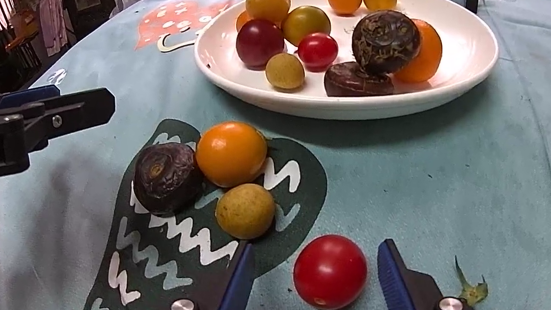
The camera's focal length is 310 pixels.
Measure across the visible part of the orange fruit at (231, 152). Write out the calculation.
True size ≈ 3.9 cm
Opposite edges: (197, 163), (266, 143)
Apparent size = √((266 - 197)² + (163 - 143)²) = 72 px
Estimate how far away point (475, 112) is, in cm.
19.0
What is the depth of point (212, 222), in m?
0.156
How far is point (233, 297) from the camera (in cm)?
8.5
